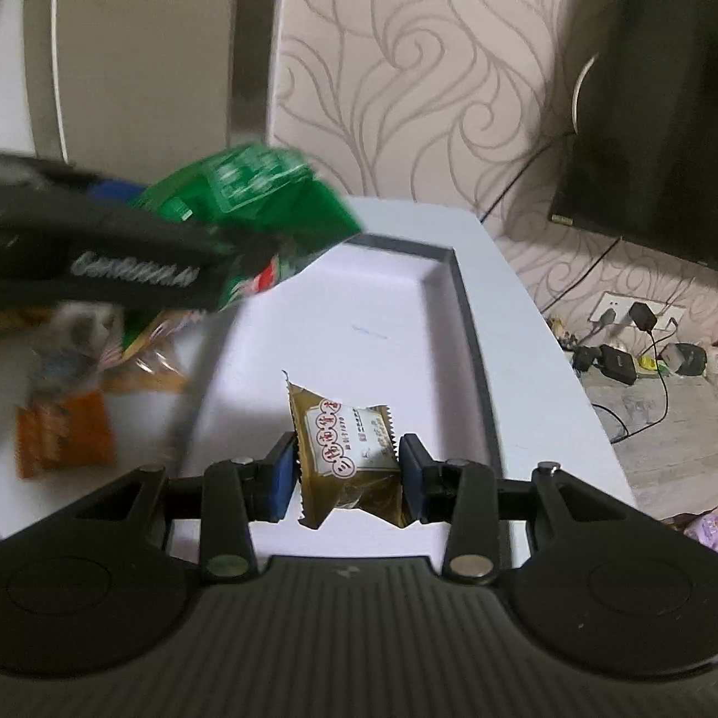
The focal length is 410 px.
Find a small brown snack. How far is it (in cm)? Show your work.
Location: (349, 464)
Edges: (300, 459), (394, 450)
Size in pixels = sqrt((394 - 300)^2 + (459 - 450)^2) = 94 px
Physical size: about 2.9 cm
Distance from the camera = focal length * physical size / size in pixels = 410 * 2.9 / 94 = 12.6 cm
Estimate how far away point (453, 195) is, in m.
0.65
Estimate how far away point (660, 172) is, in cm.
50.3
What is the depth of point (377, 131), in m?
0.57
